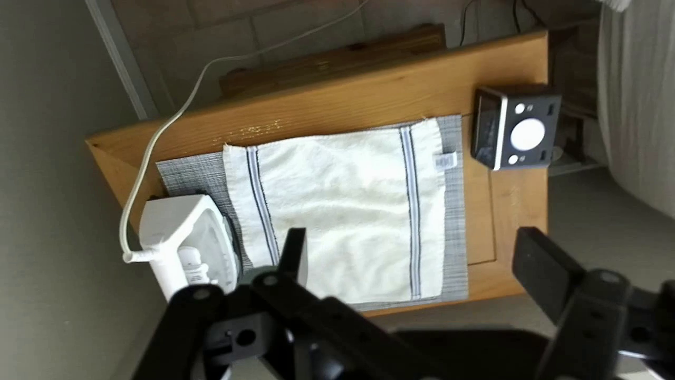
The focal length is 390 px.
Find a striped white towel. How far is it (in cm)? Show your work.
Position in the image: (347, 211)
Edges: (242, 234), (462, 207)
Apparent span = sqrt((462 - 242)^2 + (234 - 207)^2) = 222 px
Actual span ≈ 34.8 cm
Depth = focal length * actual span / apparent span = 390 * 34.8 / 222 = 61.1 cm
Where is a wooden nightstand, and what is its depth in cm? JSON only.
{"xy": [343, 107], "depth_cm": 53.3}
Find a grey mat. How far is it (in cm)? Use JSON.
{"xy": [455, 222], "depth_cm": 60.9}
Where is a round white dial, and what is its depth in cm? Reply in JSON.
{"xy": [527, 134], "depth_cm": 47.5}
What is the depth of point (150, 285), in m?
1.034
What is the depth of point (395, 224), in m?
0.598
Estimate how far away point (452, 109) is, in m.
0.530
